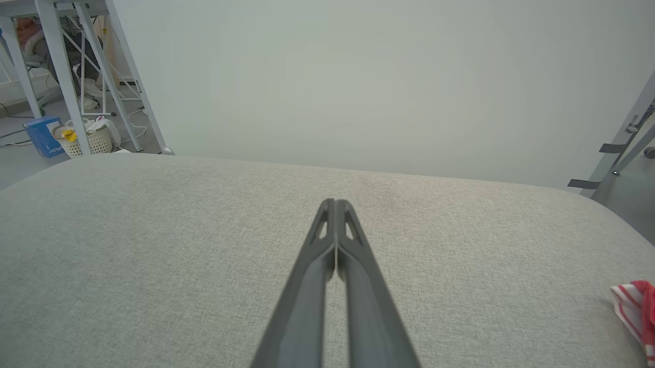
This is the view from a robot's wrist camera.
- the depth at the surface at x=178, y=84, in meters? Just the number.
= 0.626
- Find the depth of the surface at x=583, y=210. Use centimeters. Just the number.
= 34.8
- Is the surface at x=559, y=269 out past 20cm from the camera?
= Yes.
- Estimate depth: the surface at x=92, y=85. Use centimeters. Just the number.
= 165.5
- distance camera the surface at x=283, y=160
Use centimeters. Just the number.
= 67.0
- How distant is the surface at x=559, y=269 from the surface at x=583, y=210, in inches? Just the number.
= 6.6
